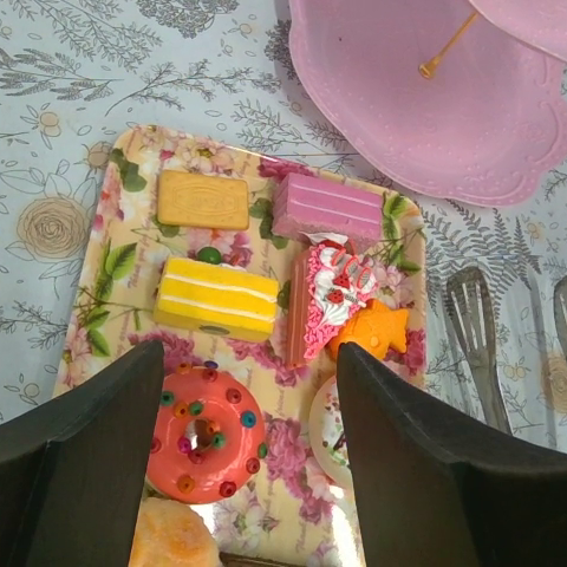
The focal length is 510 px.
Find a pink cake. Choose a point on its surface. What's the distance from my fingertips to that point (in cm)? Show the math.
Where the fingertips would meet: pixel (251, 353), depth ≈ 14.9 cm
Pink cake: pixel (320, 206), depth ≈ 31.3 cm
Forward = object depth − fingertip depth = 31.3 − 14.9 = 16.4 cm
Right of the fingertips ≈ 4.0 cm
Down from the fingertips ≈ -7.0 cm
Total distance = √(forward² + right² + down²) = √(16.4² + 4.0² + (-7.0)²) = 18.3 cm
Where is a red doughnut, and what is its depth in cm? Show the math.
Location: (209, 425)
Opposite edges: (198, 503), (223, 371)
Span in pixels = √((223 − 198)² + (503 − 371)²) = 134 px
True span ≈ 6.4 cm
Distance from the camera = focal length × true span / span in pixels = 510 × 6.4 / 134 = 24.4 cm
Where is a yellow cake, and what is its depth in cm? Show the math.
Location: (216, 300)
Opposite edges: (158, 288), (275, 311)
Span in pixels = √((275 − 158)² + (311 − 288)²) = 119 px
True span ≈ 6.4 cm
Distance from the camera = focal length × true span / span in pixels = 510 × 6.4 / 119 = 27.4 cm
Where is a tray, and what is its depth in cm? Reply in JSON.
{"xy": [275, 520], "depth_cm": 27.7}
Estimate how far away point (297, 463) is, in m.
0.289
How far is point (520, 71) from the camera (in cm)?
44.5
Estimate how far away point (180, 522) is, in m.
0.236
